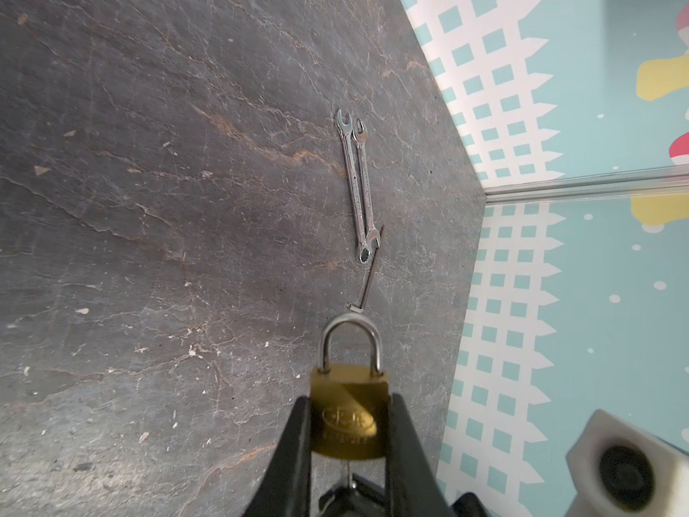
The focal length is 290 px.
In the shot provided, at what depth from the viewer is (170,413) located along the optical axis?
20.9cm

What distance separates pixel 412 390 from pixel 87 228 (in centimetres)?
45.1

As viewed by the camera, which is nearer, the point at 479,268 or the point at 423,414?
the point at 423,414

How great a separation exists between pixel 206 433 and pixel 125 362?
0.274ft

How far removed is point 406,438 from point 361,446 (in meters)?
0.011

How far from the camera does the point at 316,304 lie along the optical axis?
30.9 centimetres

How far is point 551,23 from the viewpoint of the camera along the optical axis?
16.16 inches

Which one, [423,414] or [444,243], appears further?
[444,243]

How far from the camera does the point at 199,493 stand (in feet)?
0.742

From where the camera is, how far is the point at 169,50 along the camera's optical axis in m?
0.197

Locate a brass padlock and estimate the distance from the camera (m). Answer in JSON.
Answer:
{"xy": [348, 416], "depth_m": 0.083}

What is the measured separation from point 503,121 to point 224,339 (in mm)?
623

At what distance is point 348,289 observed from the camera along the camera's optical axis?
0.345 metres

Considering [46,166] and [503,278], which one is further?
[503,278]

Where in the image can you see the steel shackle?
[351, 341]

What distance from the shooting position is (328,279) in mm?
320

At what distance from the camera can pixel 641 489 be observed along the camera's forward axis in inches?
4.09

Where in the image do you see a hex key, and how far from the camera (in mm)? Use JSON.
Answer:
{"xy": [370, 272], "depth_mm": 375}

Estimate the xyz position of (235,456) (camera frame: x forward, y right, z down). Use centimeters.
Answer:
(24.7, -9.1, 15.5)

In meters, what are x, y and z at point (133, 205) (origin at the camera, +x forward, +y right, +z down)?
(0.187, -0.137, -0.033)
